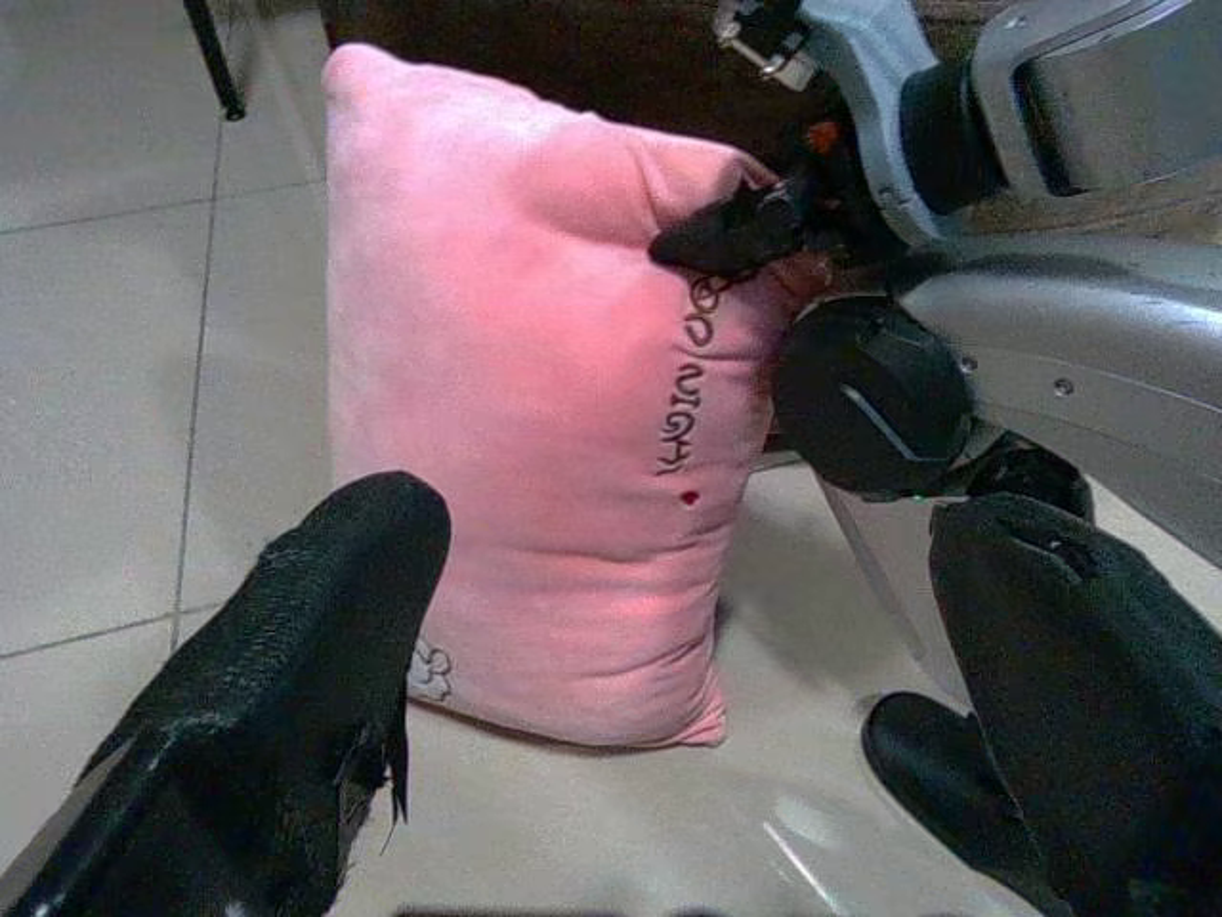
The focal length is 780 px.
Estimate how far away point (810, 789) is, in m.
0.513
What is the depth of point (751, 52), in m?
0.263
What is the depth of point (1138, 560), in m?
0.077
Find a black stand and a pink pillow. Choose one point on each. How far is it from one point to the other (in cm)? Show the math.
Black stand: at (218, 58), depth ≈ 100.3 cm
Pink pillow: at (545, 373), depth ≈ 35.2 cm
Difference in the image plane ≈ 68.9 cm
Depth difference = 100.3 − 35.2 = 65.1 cm
Straight-line distance = √(difference in the image plane² + depth difference²) = √(68.9² + 65.1²) = 94.8 cm
